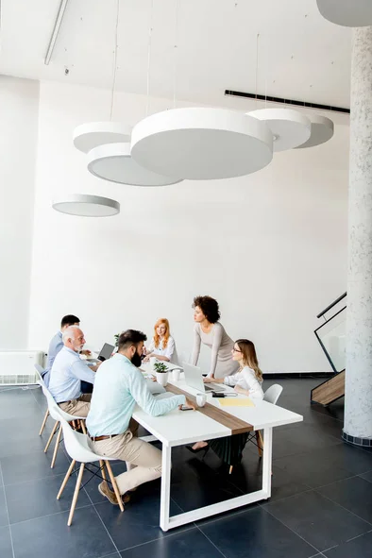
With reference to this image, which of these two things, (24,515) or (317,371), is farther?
(317,371)

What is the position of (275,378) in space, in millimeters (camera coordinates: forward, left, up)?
(7944, -1783, -1981)

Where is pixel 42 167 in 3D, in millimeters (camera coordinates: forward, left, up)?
(6840, 2480, 1920)

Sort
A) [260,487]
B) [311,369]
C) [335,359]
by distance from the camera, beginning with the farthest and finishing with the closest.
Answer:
[311,369]
[335,359]
[260,487]

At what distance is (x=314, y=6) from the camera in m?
4.88

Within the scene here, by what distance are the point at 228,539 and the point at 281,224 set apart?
20.8ft

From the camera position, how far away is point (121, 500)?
118 inches

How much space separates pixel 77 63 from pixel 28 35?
2.85ft

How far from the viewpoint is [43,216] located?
270 inches

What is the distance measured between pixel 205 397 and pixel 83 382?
1.88 m

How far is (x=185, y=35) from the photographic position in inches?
215

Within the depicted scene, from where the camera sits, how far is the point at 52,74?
660 cm

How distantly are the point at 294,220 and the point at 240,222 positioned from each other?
1187 millimetres

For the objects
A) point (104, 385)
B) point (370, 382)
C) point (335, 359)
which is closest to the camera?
point (104, 385)

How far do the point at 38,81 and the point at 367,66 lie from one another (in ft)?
17.1

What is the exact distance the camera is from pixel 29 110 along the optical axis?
267 inches

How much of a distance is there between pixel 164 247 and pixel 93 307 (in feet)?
5.56

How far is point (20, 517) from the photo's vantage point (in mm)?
2872

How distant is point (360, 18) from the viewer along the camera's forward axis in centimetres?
273

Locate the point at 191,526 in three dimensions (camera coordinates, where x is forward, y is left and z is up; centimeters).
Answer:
(283, -4, -176)

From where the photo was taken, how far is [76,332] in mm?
3817

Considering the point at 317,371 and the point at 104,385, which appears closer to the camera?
the point at 104,385

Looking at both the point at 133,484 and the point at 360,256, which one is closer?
the point at 133,484
